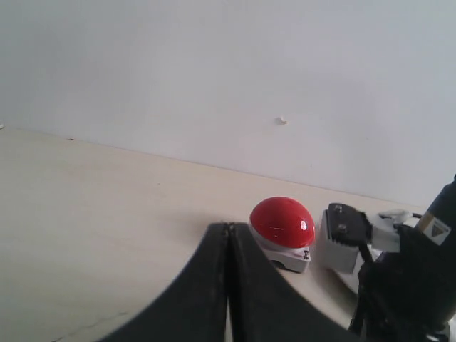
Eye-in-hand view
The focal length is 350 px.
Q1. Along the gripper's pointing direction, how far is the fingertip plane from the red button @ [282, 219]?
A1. About 28.8 centimeters

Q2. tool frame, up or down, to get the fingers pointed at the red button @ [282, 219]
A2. Down

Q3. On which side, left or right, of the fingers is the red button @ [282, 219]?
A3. Right

